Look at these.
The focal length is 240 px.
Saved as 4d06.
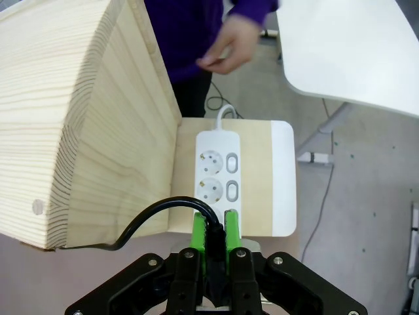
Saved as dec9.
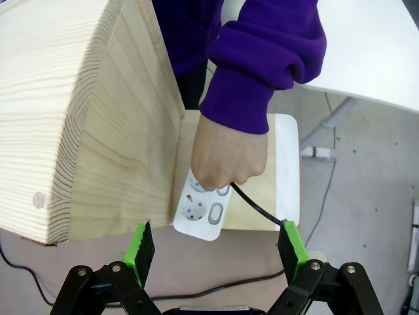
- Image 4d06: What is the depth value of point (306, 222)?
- 49.1 inches
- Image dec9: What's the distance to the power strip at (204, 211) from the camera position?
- 12.9 inches
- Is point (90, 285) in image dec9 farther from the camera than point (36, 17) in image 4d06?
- nope
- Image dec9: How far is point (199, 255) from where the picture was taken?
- 15.8 inches
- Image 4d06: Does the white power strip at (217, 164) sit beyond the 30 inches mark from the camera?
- nope
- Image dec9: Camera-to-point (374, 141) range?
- 52.5 inches
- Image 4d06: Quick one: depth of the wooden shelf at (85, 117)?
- 4.8 inches
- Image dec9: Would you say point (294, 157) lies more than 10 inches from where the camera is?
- yep
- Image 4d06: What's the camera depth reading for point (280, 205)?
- 14.6 inches
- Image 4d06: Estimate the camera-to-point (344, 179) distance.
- 51.1 inches
